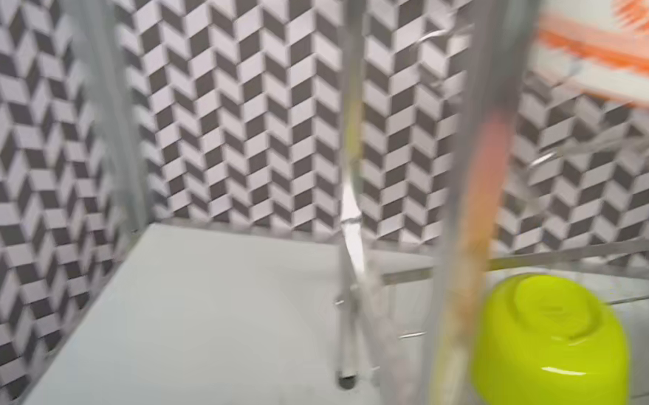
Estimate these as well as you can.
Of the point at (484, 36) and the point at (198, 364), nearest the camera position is the point at (484, 36).
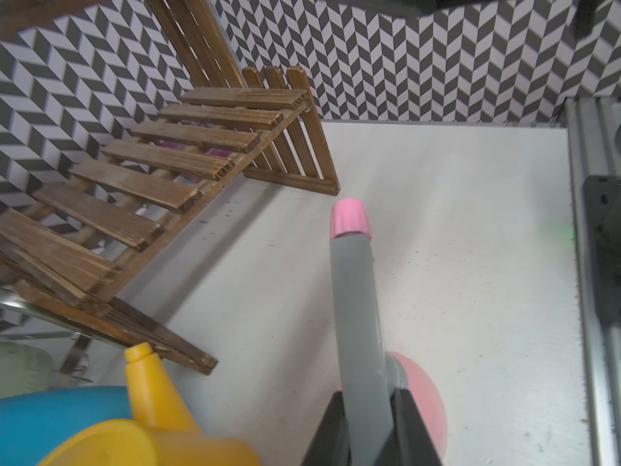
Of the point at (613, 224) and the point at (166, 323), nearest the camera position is the point at (613, 224).
